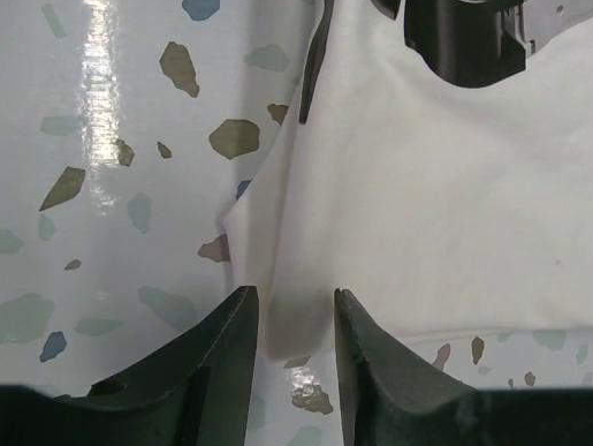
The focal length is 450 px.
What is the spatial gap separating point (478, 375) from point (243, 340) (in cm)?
14.9

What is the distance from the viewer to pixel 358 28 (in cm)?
12.9

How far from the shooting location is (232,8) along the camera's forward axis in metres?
0.164

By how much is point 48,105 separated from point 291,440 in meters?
0.155

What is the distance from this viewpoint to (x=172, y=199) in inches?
6.45

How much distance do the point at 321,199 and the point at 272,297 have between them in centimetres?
4.0

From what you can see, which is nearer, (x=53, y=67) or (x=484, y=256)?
(x=53, y=67)

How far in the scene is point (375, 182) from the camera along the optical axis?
151 mm

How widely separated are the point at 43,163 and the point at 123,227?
0.107 feet

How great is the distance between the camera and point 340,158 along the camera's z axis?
0.459ft

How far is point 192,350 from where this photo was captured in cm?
9.2

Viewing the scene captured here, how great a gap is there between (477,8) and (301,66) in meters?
0.067

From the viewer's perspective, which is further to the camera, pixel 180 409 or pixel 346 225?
pixel 346 225

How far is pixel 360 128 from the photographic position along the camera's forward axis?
0.463 feet

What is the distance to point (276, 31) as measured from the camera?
0.557 feet

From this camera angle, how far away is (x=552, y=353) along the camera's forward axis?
0.227 meters

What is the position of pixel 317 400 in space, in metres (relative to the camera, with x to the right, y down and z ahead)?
(0.009, 0.075, 0.188)

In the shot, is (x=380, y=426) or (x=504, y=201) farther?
(x=504, y=201)

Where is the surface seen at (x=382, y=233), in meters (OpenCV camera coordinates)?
(0.031, 0.004, 0.158)

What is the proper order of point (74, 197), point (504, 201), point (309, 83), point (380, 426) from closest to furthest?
point (380, 426) < point (309, 83) < point (74, 197) < point (504, 201)

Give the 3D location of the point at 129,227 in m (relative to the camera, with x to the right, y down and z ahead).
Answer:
(-0.058, 0.002, 0.160)

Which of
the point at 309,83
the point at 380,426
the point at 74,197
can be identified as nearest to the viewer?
the point at 380,426

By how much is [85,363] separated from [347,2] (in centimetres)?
14.6
